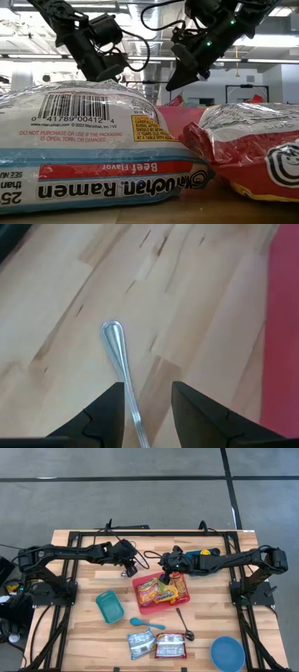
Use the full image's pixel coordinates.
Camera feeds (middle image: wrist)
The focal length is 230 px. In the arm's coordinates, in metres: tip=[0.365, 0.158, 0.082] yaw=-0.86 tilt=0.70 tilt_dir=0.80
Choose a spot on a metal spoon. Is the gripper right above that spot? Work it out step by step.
Metal spoon: at (123, 364)
Going straight down, the gripper lands at: (150, 411)
Error right in the picture ≈ -0.024 m
Error up in the picture ≈ 0.041 m
Picture right, in the arm's axes = (cos(yaw), sin(yaw)) = (cos(-0.86), sin(-0.86)) = (0.652, -0.758)
Picture up, in the arm's axes = (-sin(yaw), cos(yaw)) = (0.758, 0.652)
Move = error right · picture right + error up · picture up = -0.024 · (0.652, -0.758) + 0.041 · (0.758, 0.652) = (0.015, 0.045) m
New position = tip + move = (0.365, 0.158) + (0.015, 0.045) = (0.380, 0.203) m
Length of the move = √(0.015² + 0.045²) = 0.047 m
Lined up (within 0.02 m)? 0.047 ≥ 0.02, so no
